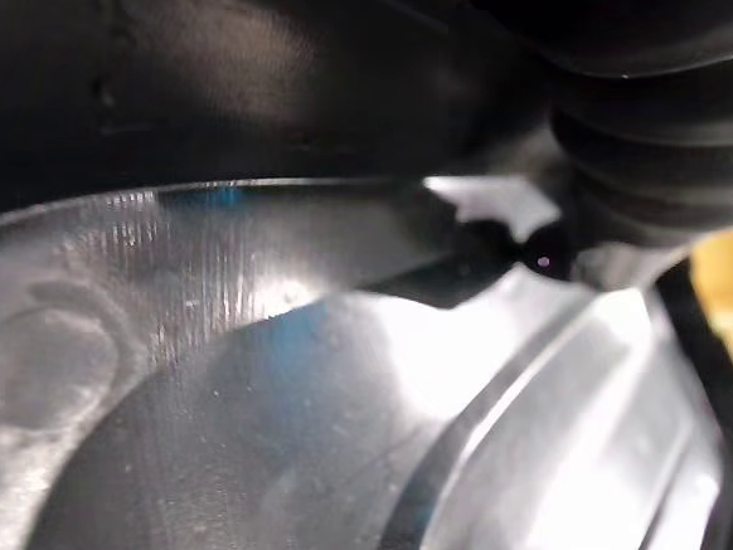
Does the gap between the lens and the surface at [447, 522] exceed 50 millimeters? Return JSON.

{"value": true}

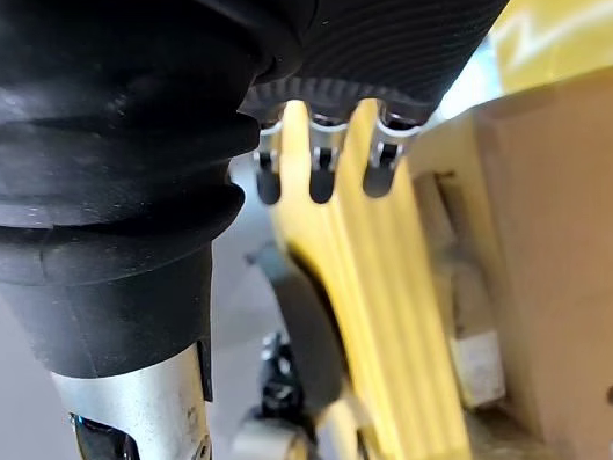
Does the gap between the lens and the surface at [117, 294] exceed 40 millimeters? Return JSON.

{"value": true}

